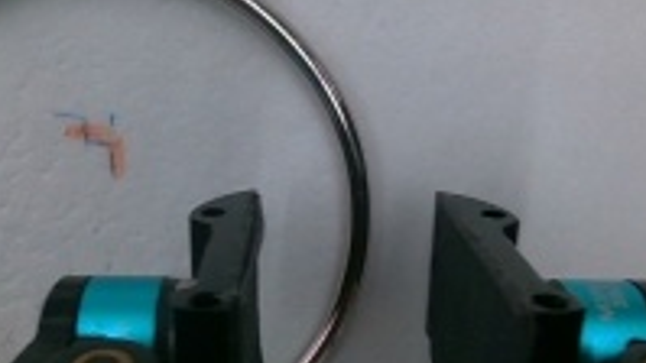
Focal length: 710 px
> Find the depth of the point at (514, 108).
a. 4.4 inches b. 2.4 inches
a
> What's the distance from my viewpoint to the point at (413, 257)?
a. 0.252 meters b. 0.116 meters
b
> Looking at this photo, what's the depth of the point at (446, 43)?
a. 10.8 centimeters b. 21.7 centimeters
a
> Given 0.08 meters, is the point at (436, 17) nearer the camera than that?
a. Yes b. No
b
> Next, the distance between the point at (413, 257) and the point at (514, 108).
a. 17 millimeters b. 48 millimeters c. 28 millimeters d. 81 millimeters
c
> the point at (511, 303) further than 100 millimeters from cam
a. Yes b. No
b
